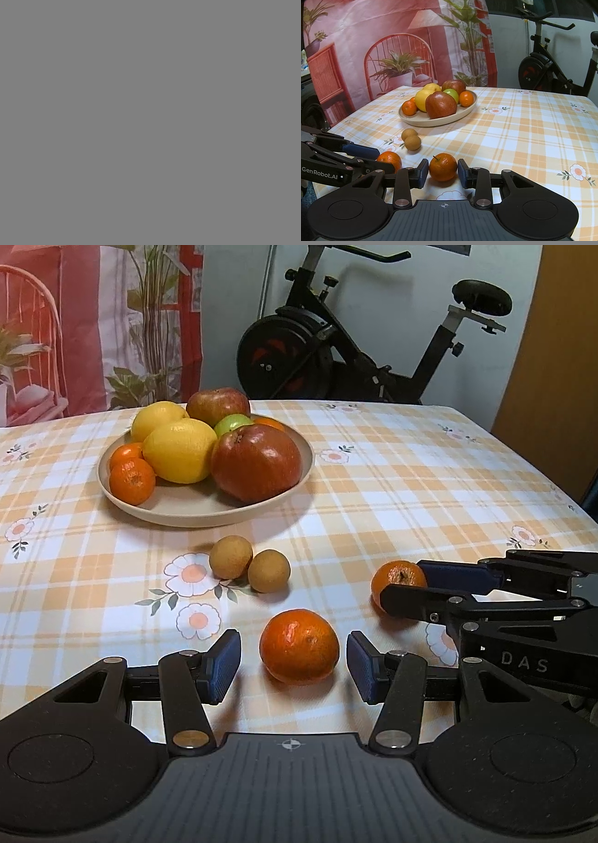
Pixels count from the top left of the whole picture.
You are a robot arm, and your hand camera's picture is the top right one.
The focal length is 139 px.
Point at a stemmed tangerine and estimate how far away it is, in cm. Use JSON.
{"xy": [443, 169], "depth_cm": 13.7}
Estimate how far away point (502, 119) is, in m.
0.263
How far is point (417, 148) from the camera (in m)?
0.227
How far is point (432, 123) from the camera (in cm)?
26.2
